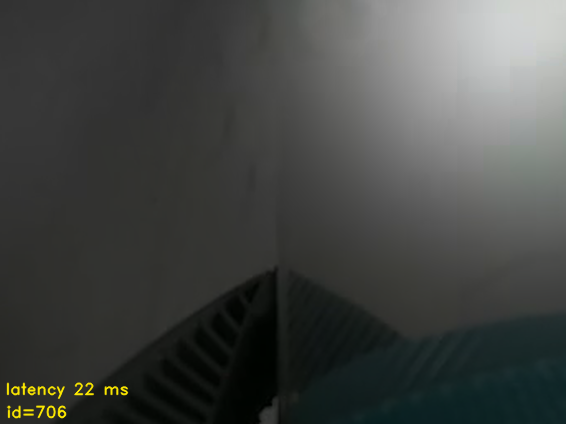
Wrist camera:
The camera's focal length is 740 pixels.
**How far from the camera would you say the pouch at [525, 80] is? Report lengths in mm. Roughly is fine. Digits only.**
183

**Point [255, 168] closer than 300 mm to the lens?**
Yes.

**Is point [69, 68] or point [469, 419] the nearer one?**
point [469, 419]

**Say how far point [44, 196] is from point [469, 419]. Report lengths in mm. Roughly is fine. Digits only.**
217

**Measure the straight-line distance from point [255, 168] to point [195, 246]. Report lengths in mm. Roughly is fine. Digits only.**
35

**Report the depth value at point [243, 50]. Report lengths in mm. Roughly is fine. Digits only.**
244

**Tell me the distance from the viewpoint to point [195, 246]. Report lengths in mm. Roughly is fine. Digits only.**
265

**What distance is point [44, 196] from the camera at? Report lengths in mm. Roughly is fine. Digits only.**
263

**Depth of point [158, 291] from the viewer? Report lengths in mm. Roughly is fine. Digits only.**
270

